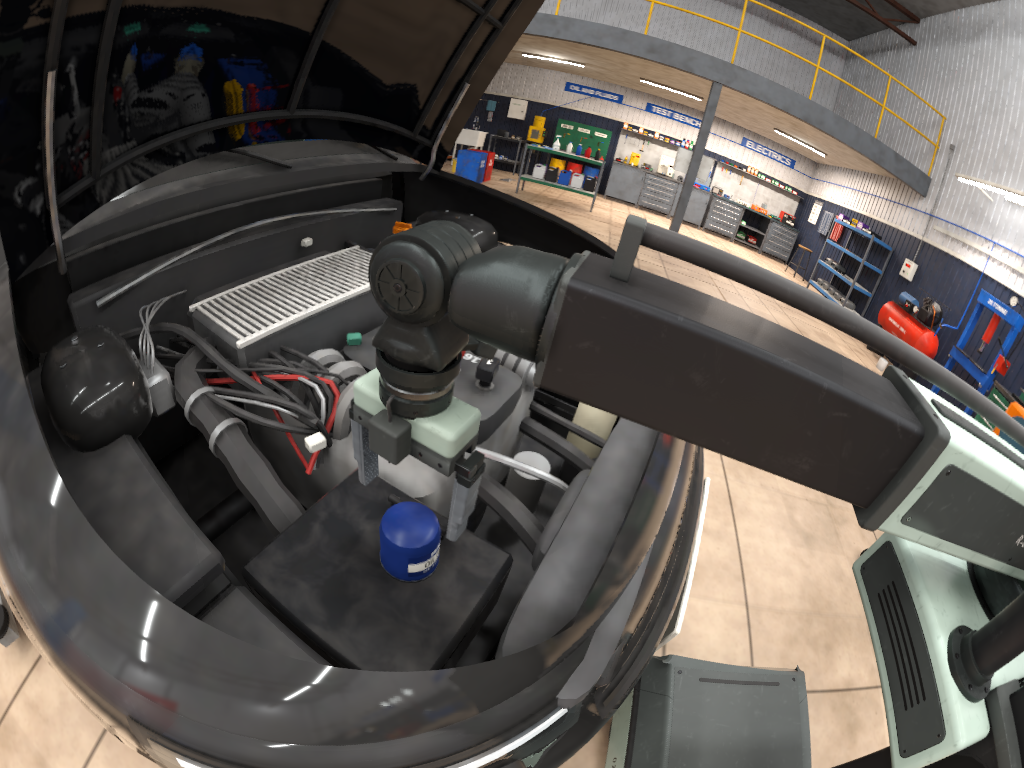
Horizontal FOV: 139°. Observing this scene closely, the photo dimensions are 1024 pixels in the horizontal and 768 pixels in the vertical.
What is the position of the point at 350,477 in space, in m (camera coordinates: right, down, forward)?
(-0.244, 0.141, 0.594)

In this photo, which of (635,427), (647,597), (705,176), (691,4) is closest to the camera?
(647,597)

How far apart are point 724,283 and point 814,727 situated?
4.80 m

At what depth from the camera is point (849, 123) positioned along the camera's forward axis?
3500mm

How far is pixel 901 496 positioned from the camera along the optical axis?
0.19 meters

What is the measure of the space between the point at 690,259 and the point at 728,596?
142.6 centimetres

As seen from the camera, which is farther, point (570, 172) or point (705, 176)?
point (570, 172)

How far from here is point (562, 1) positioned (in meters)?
6.46

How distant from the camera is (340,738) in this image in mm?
222

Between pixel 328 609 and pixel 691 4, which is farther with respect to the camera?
pixel 691 4

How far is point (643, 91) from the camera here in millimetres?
7226

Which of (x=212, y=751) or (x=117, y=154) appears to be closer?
(x=212, y=751)

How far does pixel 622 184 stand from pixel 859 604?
858.9 centimetres

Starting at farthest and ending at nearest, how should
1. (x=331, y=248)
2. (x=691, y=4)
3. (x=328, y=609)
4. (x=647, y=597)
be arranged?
(x=691, y=4) → (x=331, y=248) → (x=647, y=597) → (x=328, y=609)

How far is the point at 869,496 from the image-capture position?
21.3cm

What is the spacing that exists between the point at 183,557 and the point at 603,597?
0.48 meters

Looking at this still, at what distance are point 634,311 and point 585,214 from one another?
256.31 inches

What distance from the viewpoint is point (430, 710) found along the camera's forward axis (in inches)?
10.40

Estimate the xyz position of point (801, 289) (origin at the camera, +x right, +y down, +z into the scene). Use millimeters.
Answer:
(172, -56, 205)

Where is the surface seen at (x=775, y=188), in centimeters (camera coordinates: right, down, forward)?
(599.6, -444.9, 755.7)

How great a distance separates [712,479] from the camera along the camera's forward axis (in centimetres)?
169.1

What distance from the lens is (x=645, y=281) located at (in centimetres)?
25.0

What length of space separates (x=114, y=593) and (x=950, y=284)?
667.9 centimetres
